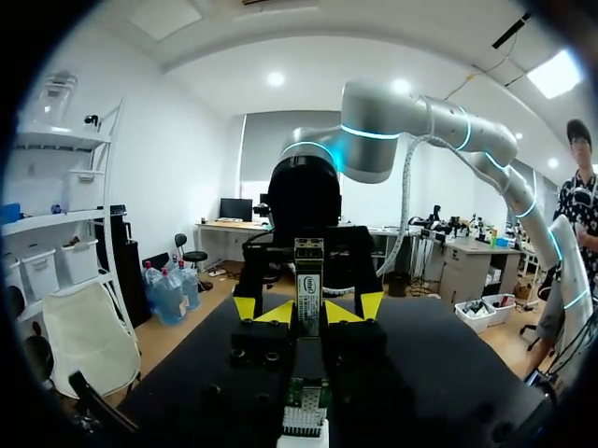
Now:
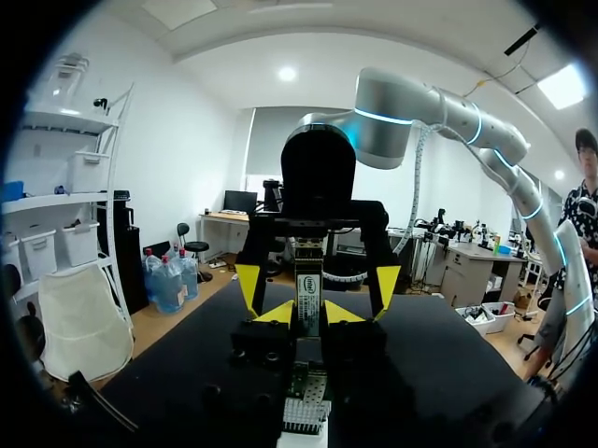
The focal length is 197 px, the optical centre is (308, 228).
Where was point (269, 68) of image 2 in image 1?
[258, 74]
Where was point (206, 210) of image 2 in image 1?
[203, 219]
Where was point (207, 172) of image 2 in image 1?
[202, 181]
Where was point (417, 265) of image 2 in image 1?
[415, 262]
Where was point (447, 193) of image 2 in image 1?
[441, 189]
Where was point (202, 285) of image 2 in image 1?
[203, 294]
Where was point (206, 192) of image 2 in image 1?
[201, 202]
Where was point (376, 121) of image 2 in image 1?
[362, 138]
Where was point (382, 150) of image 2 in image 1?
[370, 165]
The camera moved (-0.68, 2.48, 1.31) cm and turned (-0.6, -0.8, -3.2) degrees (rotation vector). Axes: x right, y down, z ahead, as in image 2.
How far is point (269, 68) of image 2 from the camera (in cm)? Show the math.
Same point in image 1: (258, 74)
Lens distortion: too large to triangulate
Depth by eye: about 171.4 cm
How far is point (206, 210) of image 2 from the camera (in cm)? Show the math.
Same point in image 1: (203, 219)
Lens distortion: too large to triangulate
Depth by eye: about 254.1 cm
